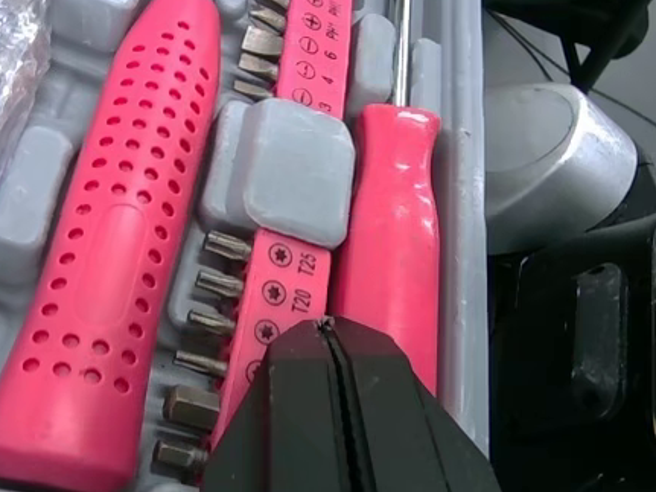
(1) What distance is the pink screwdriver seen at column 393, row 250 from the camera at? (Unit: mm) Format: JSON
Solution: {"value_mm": 112}
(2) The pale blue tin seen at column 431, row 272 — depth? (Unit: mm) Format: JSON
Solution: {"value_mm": null}
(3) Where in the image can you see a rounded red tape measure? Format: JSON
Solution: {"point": null}
